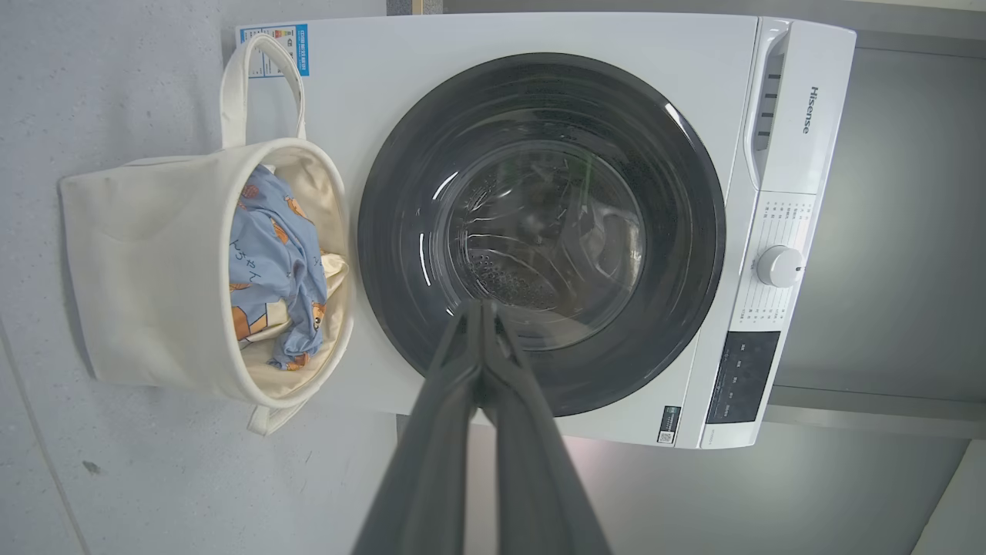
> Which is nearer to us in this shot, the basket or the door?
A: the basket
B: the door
A
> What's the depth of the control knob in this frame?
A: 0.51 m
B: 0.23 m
A
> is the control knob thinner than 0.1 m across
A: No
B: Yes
B
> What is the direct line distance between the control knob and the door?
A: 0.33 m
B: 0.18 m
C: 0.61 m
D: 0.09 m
A
